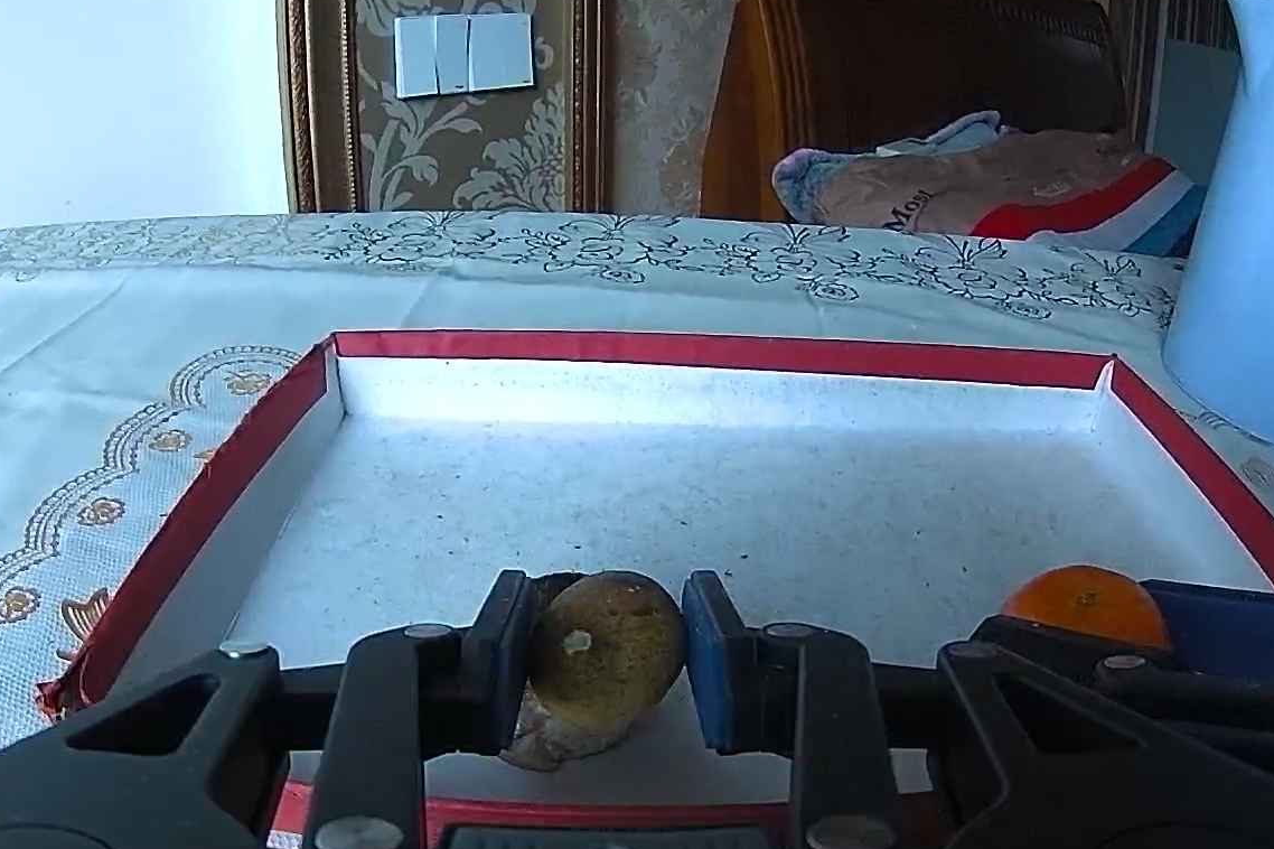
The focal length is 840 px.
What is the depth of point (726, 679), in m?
0.107
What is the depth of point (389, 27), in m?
0.807
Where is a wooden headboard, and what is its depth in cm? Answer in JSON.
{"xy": [868, 36], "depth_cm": 122.7}
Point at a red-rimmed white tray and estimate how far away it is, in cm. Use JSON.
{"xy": [880, 492], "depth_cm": 27.2}
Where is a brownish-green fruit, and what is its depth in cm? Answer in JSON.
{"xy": [606, 649], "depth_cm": 13.1}
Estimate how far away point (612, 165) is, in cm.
113.0
